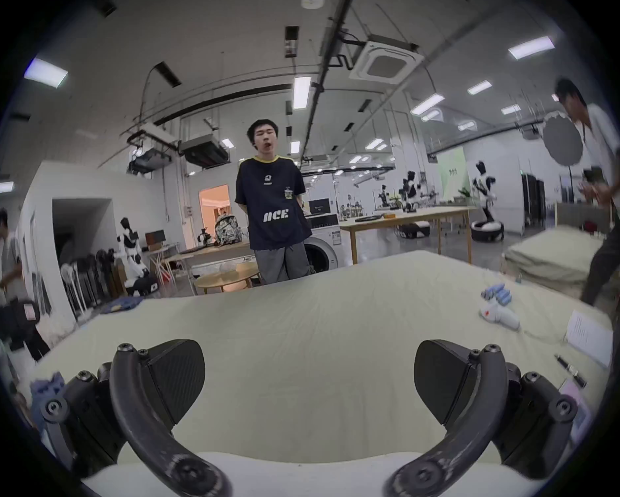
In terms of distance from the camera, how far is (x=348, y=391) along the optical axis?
10.37 inches

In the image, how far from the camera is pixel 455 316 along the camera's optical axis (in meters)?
0.385

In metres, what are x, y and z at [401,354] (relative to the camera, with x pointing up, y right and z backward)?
(-0.219, 0.191, -0.322)

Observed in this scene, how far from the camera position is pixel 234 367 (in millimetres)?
342

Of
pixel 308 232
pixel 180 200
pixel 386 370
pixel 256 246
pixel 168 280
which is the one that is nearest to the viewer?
pixel 386 370

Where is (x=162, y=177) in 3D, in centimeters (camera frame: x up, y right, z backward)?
(230.0, -476.4, -456.9)

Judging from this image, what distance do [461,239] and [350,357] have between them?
4573 millimetres

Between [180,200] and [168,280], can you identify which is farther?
[180,200]

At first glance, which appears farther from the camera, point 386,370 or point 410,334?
point 410,334

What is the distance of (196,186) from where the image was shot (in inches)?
215.27

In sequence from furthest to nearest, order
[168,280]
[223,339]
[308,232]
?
[168,280], [308,232], [223,339]

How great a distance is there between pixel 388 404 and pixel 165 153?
691.7 cm

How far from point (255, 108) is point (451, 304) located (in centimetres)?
710.1

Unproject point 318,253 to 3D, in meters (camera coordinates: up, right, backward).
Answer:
(-0.036, 0.068, -1.457)

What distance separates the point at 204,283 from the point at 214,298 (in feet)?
2.771

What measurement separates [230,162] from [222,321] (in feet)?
20.950

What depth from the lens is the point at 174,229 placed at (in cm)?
488.6

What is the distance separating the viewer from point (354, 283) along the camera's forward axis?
0.742 meters

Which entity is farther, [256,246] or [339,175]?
[339,175]

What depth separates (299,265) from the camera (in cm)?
123.3

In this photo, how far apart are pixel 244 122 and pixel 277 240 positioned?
21.297ft

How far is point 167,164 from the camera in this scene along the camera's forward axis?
454.0 centimetres

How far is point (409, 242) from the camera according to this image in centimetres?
394.9
